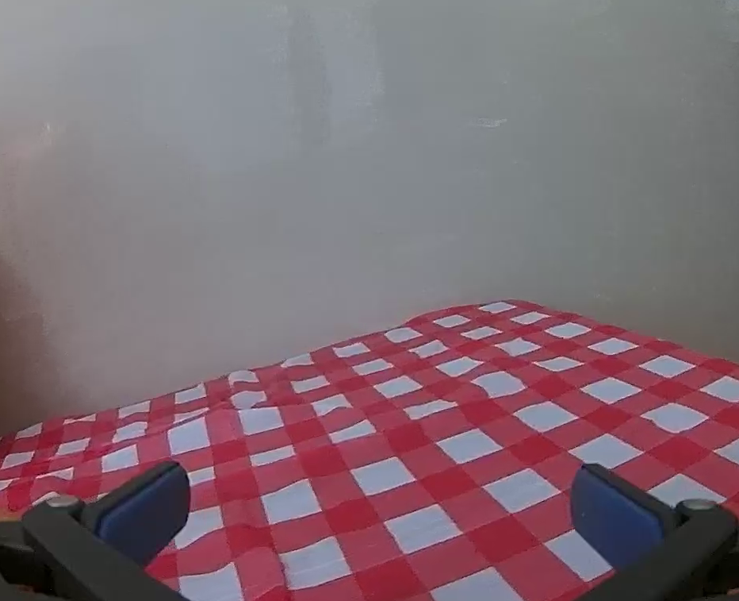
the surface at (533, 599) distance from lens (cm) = 20.2
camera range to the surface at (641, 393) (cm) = 35.0
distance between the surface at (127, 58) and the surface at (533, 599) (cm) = 55.5
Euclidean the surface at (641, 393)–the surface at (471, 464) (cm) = 12.8
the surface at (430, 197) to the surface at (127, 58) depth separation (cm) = 10.9
